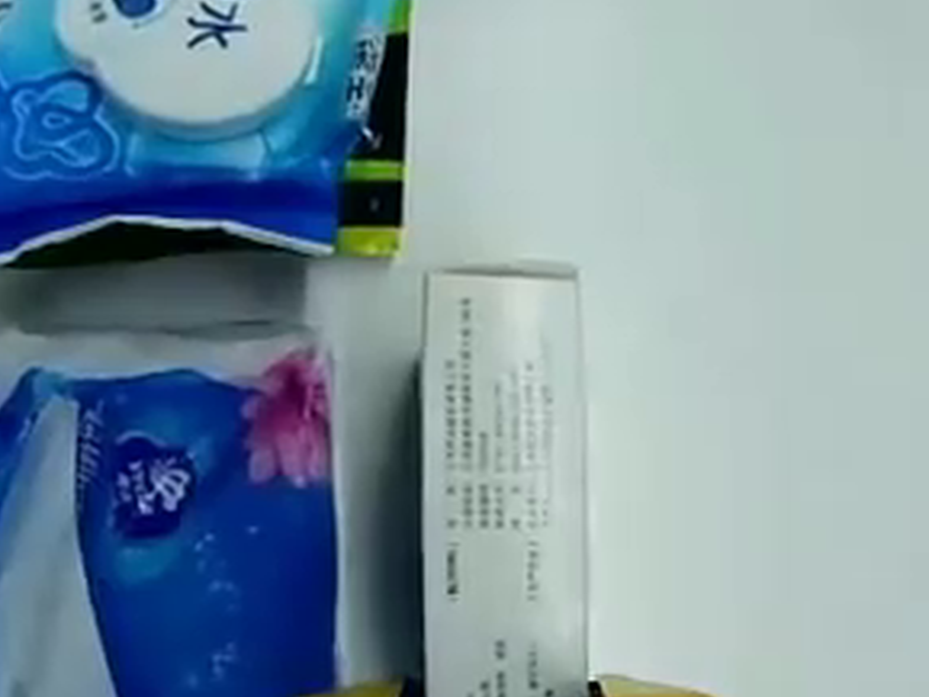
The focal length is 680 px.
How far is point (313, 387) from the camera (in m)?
0.14
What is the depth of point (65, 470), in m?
0.10
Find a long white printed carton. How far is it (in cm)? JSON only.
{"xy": [503, 528], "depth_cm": 11.0}
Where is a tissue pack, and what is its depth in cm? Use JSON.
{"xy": [130, 595], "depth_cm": 9.7}
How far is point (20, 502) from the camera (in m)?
0.10
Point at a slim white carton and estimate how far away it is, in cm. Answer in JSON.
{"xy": [503, 595], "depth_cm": 10.8}
